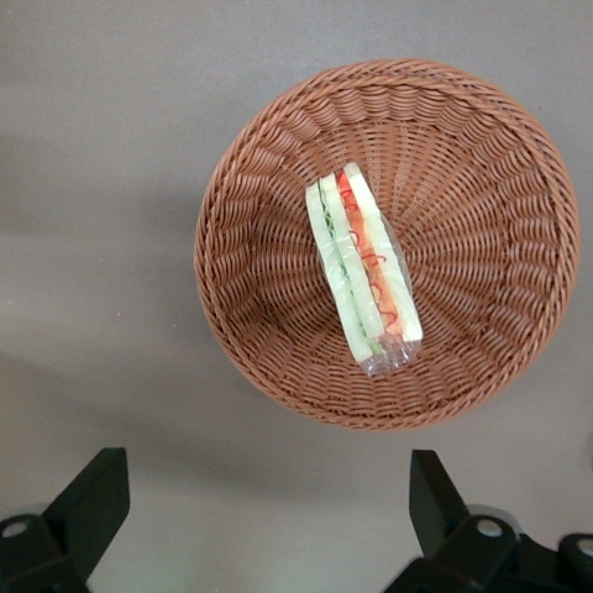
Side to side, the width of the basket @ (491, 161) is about 29.0 centimeters.
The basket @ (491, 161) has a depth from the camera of 37.3 centimeters.
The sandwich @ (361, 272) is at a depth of 32.5 centimeters.
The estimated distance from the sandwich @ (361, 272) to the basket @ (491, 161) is 14.8 centimeters.
